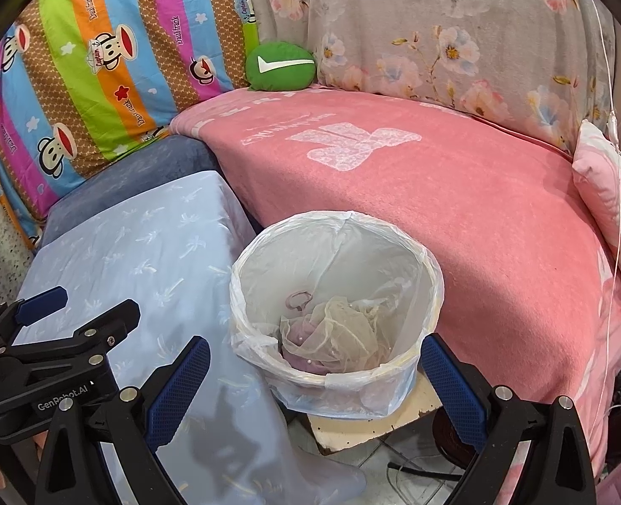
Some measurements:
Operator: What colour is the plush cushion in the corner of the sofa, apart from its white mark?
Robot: Green
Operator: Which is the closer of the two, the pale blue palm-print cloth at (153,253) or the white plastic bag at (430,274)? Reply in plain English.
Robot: The white plastic bag is closer.
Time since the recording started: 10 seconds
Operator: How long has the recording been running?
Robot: The recording has been running for 10 seconds.
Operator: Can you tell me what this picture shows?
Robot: A robot gripper's black jaws with blue pads are in front of a lined bin holding some sheer fabric, with a sofa covered in a pink blanket behind it.
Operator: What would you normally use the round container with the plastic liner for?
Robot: Holding rubbish or laundry
